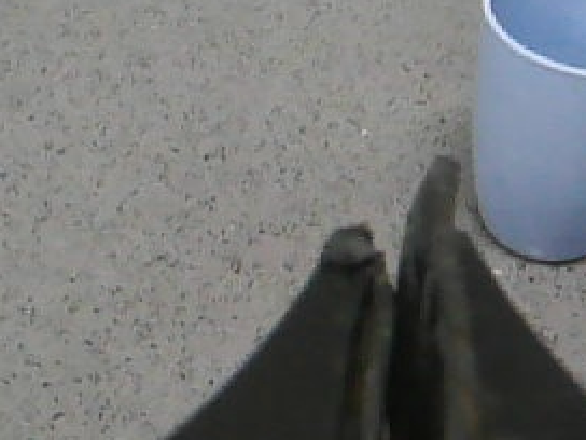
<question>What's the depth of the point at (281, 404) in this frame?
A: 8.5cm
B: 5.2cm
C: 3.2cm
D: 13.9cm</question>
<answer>A</answer>
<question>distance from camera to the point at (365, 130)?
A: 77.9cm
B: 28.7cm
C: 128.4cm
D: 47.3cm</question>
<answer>D</answer>
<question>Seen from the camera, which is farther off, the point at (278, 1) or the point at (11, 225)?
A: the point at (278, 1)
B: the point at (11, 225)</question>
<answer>A</answer>
